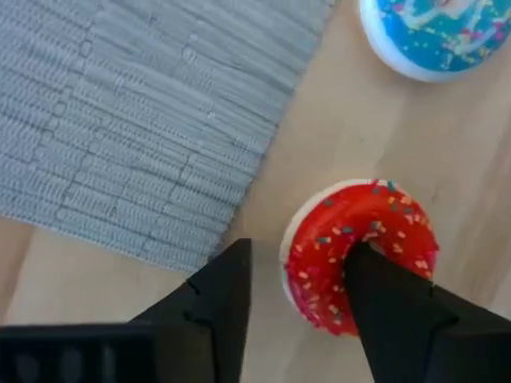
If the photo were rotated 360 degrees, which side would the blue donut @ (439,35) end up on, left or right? right
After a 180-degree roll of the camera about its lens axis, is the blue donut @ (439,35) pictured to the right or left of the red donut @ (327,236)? left
